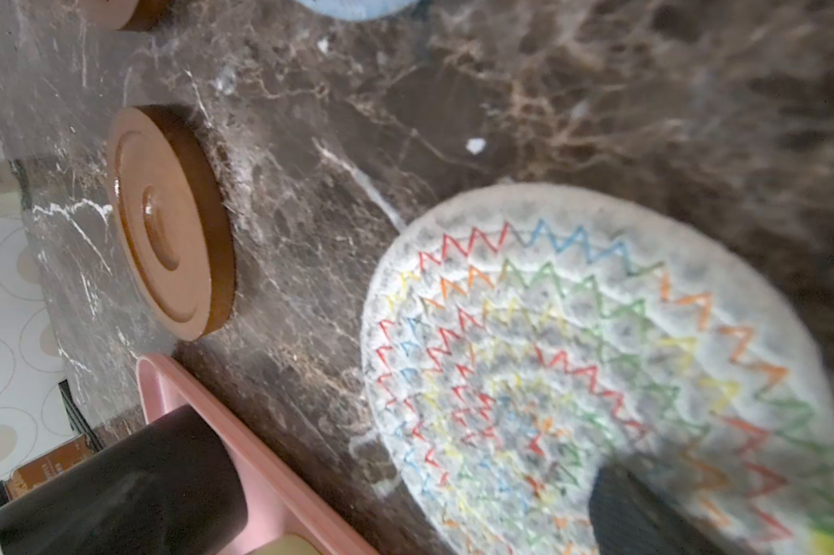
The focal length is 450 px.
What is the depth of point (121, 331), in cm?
35.5
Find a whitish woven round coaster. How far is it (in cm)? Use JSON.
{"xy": [573, 338], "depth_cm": 9.0}
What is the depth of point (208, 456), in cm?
24.6
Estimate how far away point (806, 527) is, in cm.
7.2
